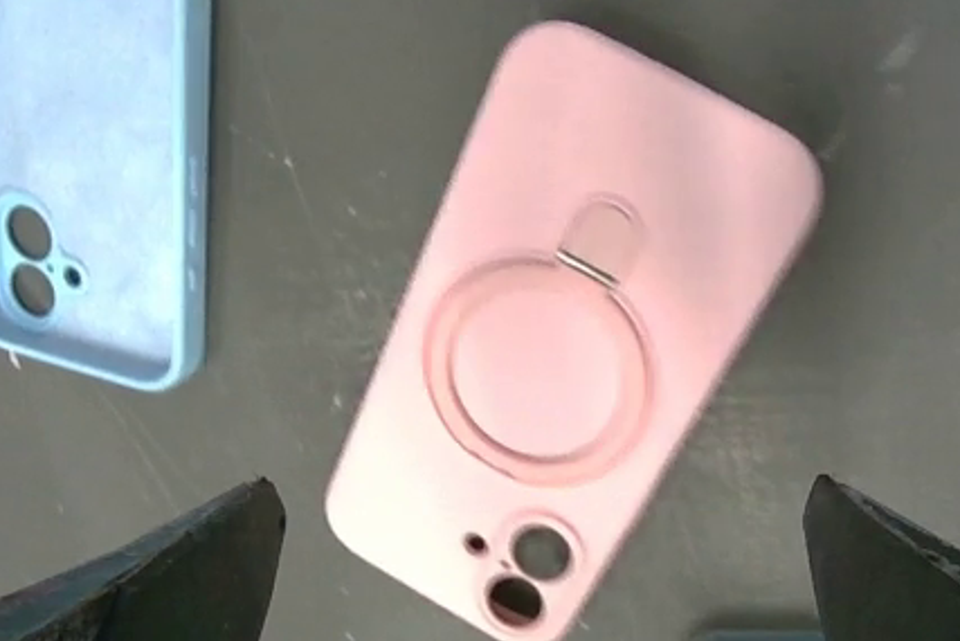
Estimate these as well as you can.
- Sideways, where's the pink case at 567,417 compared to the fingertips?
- Right 0.4 centimetres
